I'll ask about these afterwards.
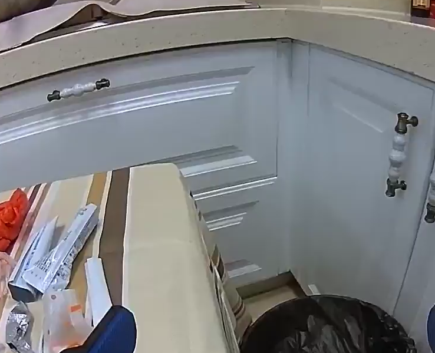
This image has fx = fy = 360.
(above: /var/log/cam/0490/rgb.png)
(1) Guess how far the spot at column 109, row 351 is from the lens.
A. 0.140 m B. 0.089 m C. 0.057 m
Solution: B.
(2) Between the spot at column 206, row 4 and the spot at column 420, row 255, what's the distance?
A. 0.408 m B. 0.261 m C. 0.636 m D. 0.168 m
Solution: C.
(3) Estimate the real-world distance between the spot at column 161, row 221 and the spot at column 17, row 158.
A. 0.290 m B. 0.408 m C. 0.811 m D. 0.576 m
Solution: B.
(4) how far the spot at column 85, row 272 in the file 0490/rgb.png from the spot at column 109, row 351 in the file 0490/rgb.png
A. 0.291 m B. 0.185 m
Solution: A.
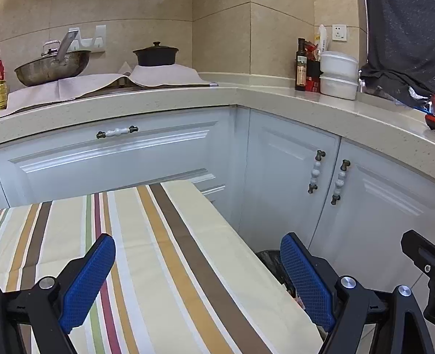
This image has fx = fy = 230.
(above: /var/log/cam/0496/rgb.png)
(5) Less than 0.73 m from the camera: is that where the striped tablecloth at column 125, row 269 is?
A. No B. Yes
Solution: B.
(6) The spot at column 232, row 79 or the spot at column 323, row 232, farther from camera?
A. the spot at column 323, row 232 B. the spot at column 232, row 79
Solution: B.
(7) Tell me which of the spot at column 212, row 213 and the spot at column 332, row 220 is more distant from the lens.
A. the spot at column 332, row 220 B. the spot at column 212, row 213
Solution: A.
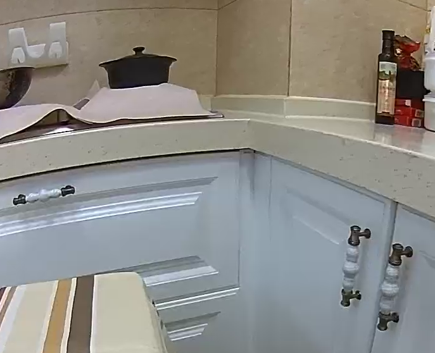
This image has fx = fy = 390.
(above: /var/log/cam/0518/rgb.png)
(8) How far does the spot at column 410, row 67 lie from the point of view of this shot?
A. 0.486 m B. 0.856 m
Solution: B.
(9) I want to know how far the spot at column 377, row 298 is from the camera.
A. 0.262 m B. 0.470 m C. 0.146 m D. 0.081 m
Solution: B.
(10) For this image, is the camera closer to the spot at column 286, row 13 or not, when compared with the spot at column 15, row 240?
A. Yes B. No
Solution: B.
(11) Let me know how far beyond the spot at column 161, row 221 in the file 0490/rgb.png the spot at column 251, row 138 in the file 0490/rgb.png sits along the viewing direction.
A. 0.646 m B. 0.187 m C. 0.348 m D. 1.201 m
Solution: C.
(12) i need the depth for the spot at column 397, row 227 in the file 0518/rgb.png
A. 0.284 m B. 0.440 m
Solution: B.
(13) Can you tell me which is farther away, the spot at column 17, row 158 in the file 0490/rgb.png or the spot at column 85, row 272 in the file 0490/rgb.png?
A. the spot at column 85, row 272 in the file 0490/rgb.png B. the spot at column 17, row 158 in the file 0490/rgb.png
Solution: B.
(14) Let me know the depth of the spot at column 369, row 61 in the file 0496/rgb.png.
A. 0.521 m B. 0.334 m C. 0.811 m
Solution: C.
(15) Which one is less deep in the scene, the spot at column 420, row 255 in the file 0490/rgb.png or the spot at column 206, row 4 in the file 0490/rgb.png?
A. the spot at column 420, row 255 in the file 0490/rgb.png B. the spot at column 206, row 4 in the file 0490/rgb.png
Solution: A.
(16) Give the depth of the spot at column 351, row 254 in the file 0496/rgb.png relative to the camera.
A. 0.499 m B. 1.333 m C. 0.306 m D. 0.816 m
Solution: A.
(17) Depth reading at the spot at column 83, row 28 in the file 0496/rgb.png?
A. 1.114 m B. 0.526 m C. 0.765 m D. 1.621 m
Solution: C.
